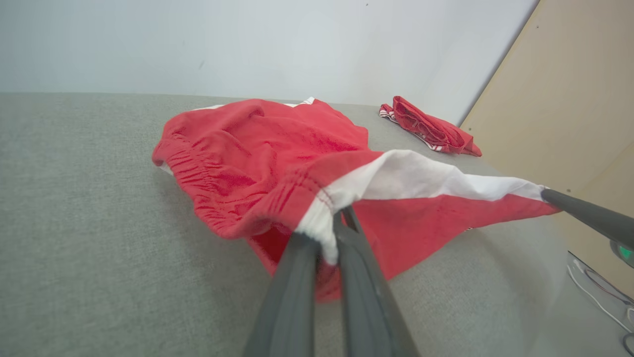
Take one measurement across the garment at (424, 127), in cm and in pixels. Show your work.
Actual size: about 23.1 cm
Opposite edges: (382, 105), (478, 156)
Apparent size = sqrt((478 - 382)^2 + (156 - 105)^2) = 109 px
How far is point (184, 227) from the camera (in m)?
0.16
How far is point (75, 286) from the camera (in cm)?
11.5
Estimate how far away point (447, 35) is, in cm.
80.6
